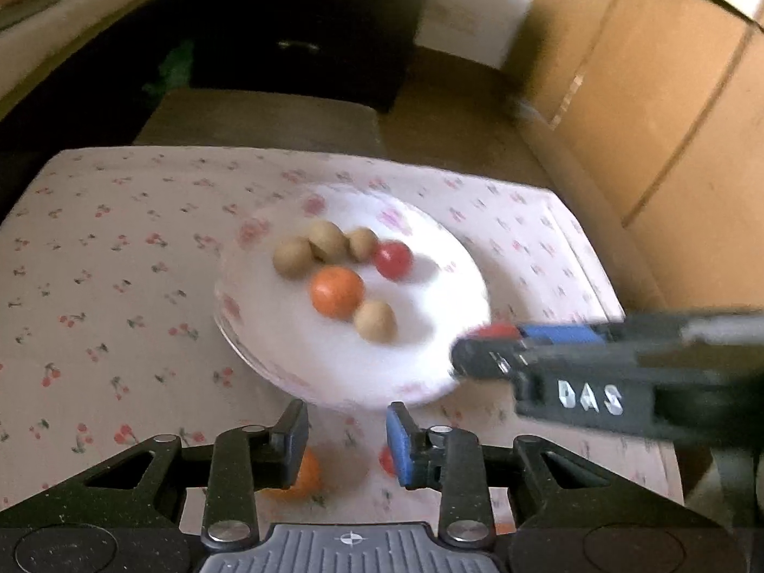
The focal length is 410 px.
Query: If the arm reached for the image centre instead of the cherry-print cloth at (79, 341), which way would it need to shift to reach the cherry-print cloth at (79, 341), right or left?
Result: left
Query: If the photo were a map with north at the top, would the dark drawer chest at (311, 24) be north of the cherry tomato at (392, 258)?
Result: yes
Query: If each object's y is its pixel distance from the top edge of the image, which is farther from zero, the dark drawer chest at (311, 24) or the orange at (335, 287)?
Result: the orange
